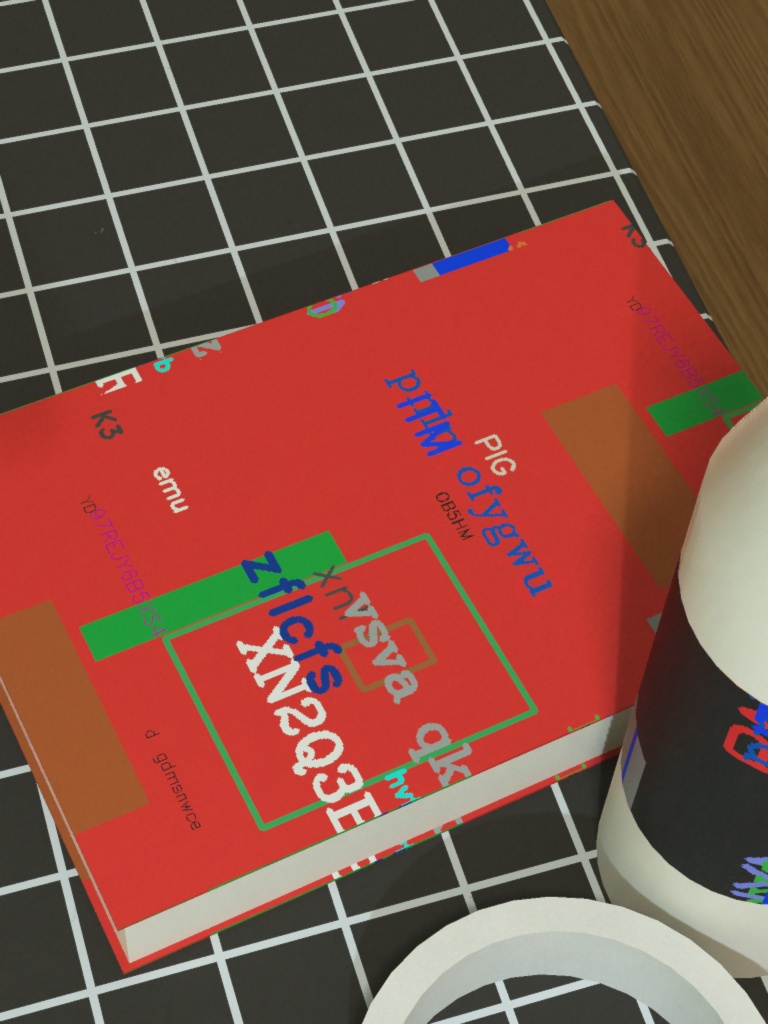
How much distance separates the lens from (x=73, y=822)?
44.7 centimetres

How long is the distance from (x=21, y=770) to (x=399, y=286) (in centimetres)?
16.1

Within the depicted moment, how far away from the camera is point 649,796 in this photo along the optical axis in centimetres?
42.4

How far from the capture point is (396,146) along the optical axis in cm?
60.5

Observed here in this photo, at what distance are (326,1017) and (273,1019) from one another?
1.2cm

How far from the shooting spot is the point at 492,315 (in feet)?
1.76

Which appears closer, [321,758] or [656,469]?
[321,758]

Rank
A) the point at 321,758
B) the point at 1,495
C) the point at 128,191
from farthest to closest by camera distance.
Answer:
the point at 128,191 → the point at 1,495 → the point at 321,758

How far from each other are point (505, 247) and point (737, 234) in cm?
96.8

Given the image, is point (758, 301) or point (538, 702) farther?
point (758, 301)

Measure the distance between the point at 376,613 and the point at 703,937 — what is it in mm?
105

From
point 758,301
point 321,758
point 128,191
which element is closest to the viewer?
point 321,758

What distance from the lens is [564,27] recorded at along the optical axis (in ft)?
5.25

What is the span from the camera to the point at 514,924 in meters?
0.44

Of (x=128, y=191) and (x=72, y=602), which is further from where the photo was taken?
(x=128, y=191)

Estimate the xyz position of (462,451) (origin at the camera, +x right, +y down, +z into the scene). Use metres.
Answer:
(0.020, -0.015, 0.511)

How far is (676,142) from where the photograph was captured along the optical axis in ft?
5.03

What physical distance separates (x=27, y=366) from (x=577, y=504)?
15.6 cm

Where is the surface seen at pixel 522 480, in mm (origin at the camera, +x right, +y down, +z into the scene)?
(34, -8, 506)

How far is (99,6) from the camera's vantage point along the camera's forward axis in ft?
2.08

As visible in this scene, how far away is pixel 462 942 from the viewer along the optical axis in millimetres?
437

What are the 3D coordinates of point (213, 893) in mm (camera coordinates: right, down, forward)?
(-37, 83, 446)

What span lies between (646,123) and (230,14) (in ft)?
3.13
